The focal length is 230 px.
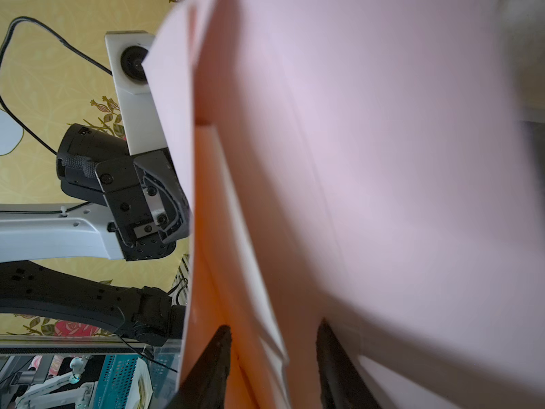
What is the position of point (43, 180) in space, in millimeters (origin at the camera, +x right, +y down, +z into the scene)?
(-582, -58, 571)

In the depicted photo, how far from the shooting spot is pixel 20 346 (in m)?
0.556

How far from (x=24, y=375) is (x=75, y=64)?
0.885m

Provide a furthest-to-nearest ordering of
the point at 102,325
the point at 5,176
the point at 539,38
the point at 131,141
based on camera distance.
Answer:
the point at 5,176 > the point at 102,325 > the point at 539,38 > the point at 131,141

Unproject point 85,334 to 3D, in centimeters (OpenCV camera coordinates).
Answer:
(-53.9, 34.9, 64.9)

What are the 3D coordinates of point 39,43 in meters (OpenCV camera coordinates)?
(-0.538, -0.347, 0.522)

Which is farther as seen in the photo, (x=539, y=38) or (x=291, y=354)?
(x=539, y=38)

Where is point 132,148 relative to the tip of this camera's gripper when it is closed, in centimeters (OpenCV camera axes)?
(-10.0, -8.9, 7.0)

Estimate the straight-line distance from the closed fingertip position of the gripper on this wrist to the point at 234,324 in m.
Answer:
0.025

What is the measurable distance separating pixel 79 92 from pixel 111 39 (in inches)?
24.61

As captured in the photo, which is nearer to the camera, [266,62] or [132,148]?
[266,62]

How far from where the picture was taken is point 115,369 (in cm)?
77.1

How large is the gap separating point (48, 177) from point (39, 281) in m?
0.395

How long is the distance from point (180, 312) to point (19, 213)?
0.315 metres

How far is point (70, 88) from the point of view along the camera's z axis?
0.565 meters

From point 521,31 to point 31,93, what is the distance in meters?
0.849

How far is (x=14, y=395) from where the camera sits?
27.07 inches

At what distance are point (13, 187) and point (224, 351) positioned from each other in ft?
2.528

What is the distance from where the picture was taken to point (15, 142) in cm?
53.1

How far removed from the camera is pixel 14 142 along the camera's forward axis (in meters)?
0.530

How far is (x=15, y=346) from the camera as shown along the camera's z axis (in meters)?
0.552

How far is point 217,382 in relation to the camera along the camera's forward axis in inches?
2.90

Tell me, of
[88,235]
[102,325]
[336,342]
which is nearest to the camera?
[336,342]

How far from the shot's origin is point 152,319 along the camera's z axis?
0.420 meters

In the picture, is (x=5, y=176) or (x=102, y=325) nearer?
(x=102, y=325)

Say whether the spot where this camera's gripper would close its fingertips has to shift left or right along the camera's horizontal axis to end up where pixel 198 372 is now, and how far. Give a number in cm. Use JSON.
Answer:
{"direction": "left", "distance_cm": 2.1}

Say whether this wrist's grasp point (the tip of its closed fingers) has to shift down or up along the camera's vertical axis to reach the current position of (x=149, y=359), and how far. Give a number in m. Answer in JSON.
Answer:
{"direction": "down", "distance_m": 0.397}
